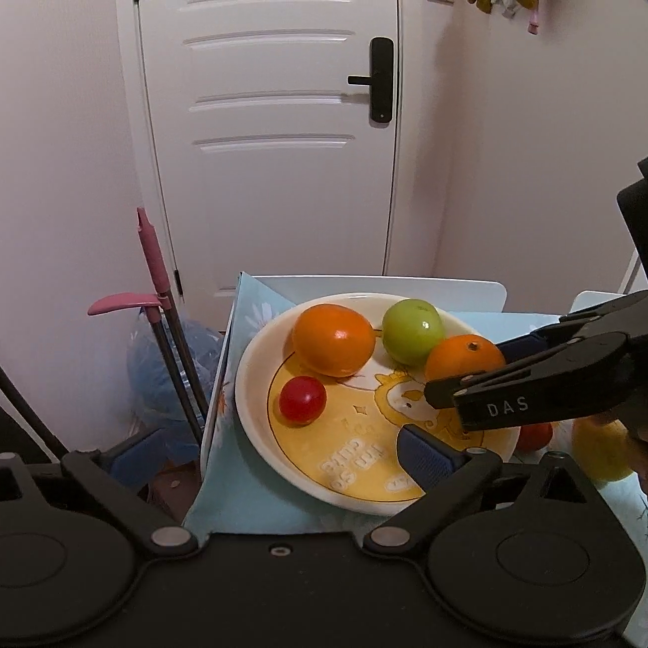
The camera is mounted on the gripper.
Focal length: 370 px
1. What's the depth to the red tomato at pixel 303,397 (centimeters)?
23.9 cm
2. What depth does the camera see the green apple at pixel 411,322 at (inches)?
10.3 in
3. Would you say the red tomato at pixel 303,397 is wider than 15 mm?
yep
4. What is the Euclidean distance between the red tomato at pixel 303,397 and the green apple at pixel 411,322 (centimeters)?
9.8 cm
